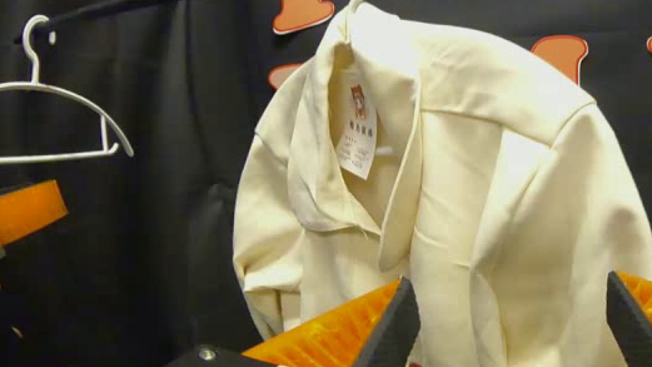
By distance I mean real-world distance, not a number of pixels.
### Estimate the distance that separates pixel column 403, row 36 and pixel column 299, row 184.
17 centimetres

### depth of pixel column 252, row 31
112 centimetres

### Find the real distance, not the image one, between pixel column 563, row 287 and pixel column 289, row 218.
29 centimetres

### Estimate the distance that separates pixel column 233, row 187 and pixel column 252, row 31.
52 centimetres

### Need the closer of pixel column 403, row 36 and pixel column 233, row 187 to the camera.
Pixel column 403, row 36

